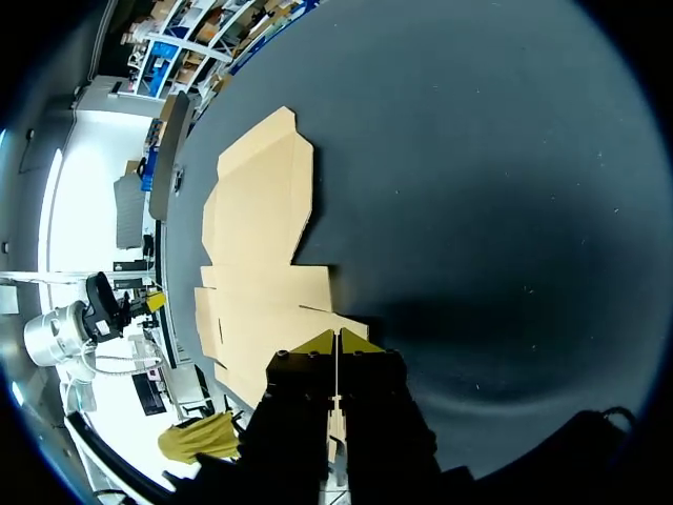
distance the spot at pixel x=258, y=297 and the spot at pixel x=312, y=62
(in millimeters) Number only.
289

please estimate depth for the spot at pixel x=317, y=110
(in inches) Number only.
7.3

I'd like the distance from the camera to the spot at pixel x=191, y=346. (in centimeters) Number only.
44.6

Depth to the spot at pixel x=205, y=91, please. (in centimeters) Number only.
202.9

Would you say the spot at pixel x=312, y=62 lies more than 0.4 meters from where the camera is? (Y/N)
N

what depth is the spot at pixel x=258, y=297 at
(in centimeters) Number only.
23.4

